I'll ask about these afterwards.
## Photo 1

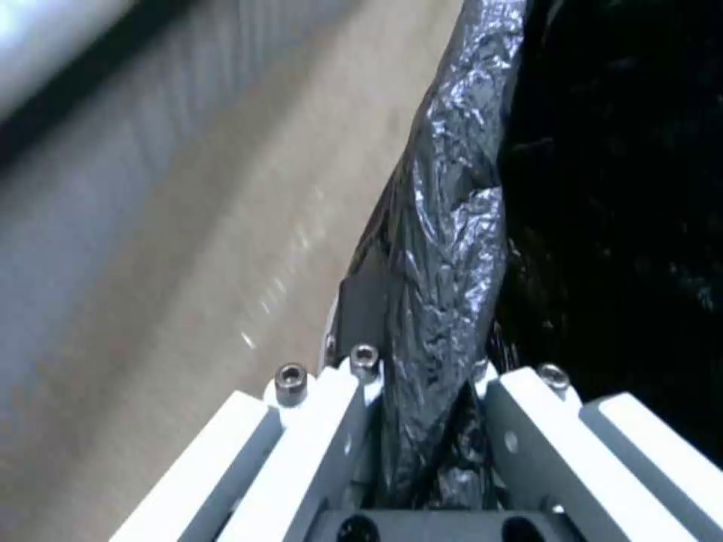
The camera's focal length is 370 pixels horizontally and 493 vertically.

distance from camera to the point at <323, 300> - 20.1in.
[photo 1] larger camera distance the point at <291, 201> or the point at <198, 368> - The point at <291, 201>.
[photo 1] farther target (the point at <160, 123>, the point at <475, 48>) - The point at <160, 123>.
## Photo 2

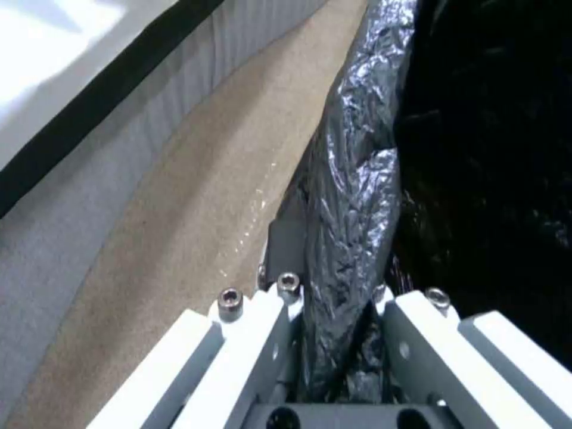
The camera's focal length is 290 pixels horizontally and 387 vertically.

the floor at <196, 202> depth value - 21.5in.
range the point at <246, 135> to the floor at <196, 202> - 6.6in.
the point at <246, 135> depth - 25.1in.
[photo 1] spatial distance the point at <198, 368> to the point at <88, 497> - 5.3in.
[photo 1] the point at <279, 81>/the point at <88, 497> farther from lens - The point at <279, 81>.
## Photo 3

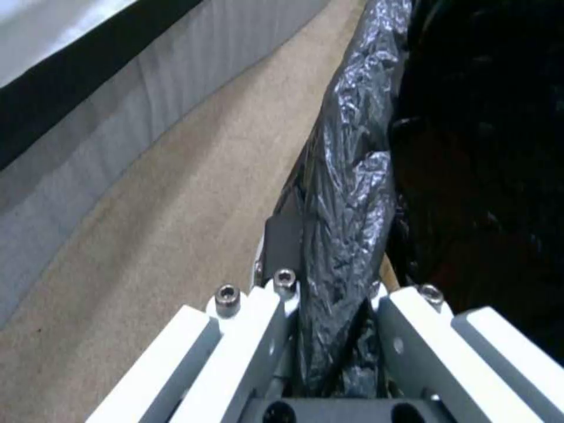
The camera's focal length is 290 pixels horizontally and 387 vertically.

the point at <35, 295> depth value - 16.0in.
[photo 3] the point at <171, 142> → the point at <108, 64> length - 9.5in.
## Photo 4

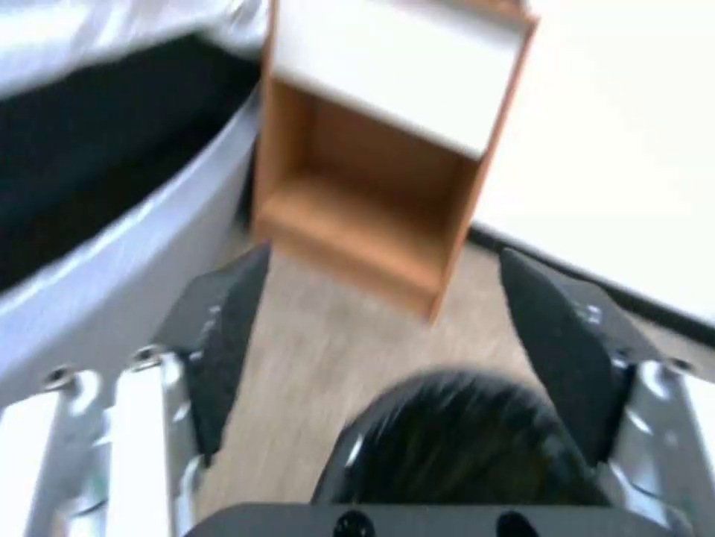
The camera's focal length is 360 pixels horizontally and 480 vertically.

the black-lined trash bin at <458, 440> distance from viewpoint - 11.0in.
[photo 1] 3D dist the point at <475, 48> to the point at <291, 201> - 18.2in.
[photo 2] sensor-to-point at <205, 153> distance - 23.6in.
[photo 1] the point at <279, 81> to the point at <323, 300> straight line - 13.2in.
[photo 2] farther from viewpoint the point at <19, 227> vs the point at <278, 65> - The point at <278, 65>.
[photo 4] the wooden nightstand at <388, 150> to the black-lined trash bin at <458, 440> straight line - 26.3in.
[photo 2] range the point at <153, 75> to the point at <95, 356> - 13.3in.
